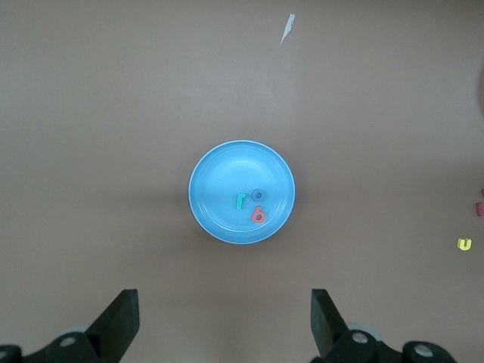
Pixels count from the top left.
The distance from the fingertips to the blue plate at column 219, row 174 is 15.9 in.
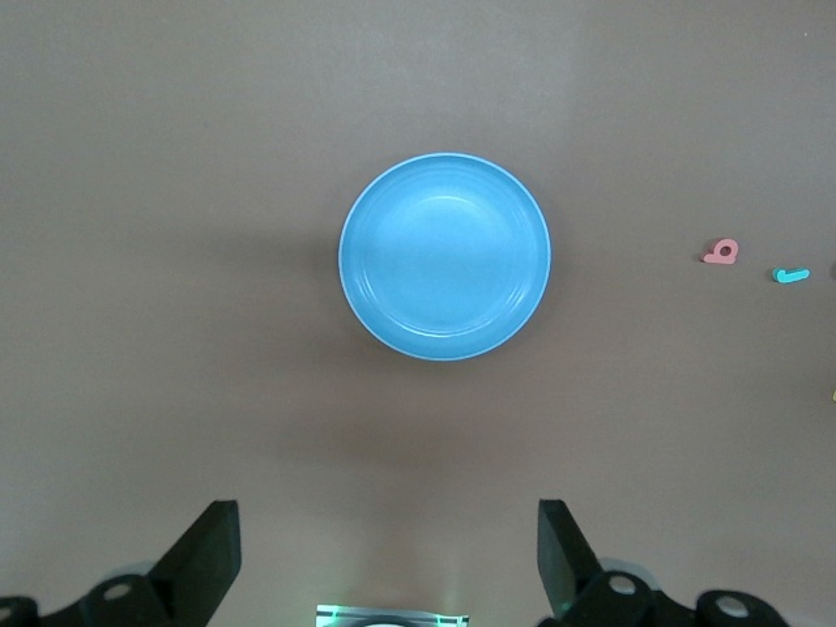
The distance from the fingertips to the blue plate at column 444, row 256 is 13.8 in.
